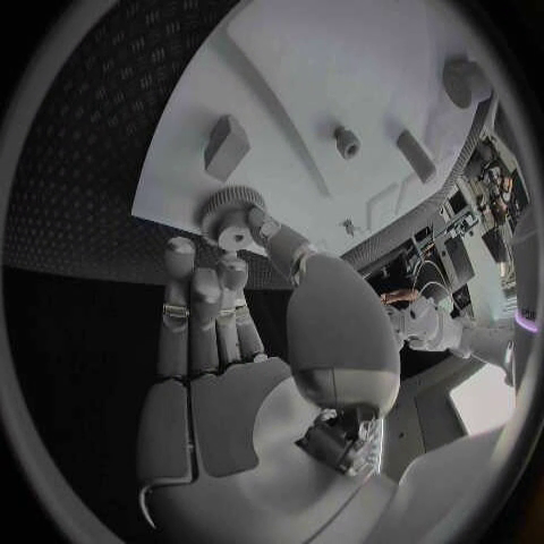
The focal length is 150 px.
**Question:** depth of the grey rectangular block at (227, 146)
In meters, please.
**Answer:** Its depth is about 0.057 meters.

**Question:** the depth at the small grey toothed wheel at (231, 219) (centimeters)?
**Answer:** Approximately 10.9 centimeters.

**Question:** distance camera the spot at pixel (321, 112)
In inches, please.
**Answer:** 2.5 inches or so.

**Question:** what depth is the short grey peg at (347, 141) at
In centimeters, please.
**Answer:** 6.7 centimeters.

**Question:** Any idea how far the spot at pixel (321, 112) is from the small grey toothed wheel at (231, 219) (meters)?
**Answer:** Around 0.082 meters, point to point.

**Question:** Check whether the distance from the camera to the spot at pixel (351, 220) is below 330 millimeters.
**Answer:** Yes

